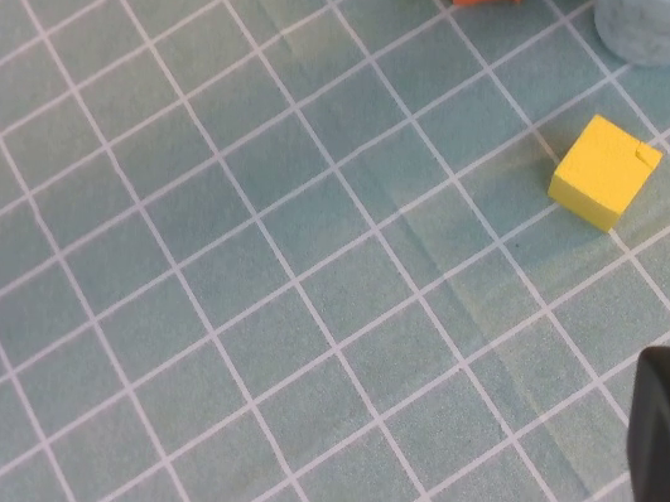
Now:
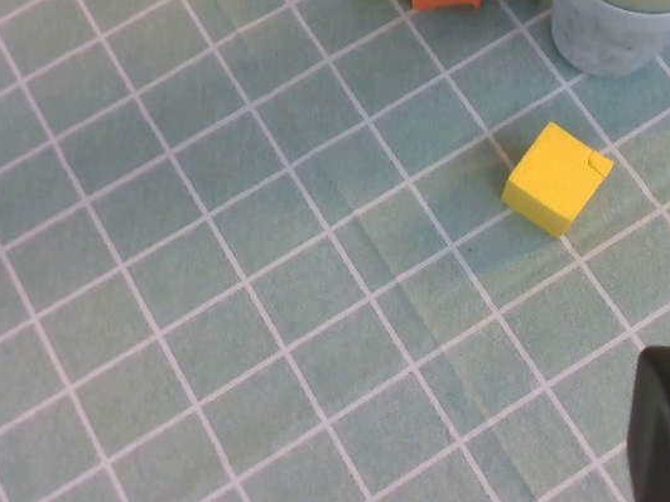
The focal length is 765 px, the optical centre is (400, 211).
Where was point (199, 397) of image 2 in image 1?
[254, 396]
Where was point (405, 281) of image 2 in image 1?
[453, 278]
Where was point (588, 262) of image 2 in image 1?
[638, 256]
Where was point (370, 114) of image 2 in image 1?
[413, 111]
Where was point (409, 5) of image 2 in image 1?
[450, 1]
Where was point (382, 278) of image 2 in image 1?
[430, 275]
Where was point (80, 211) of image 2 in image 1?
[134, 215]
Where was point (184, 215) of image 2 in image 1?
[234, 216]
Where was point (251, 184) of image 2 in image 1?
[298, 185]
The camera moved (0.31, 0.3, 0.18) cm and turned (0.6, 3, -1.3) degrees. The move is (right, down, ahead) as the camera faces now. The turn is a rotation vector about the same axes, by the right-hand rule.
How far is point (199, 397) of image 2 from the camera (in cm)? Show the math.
Match in image 1: (254, 396)
Lens distortion: small
Without the rotation = (254, 396) rotated by (-0.6, -3, 1.3) degrees = (207, 403)
Parallax in x = 207 - 199 = 8 px, too small to triangulate
Depth ≈ 36.3 cm
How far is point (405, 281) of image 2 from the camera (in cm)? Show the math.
Match in image 1: (453, 278)
Lens distortion: small
Without the rotation = (453, 278) rotated by (-0.6, -3, 1.3) degrees = (411, 287)
Parallax in x = 411 - 405 = 6 px, too small to triangulate
Depth ≈ 37.5 cm
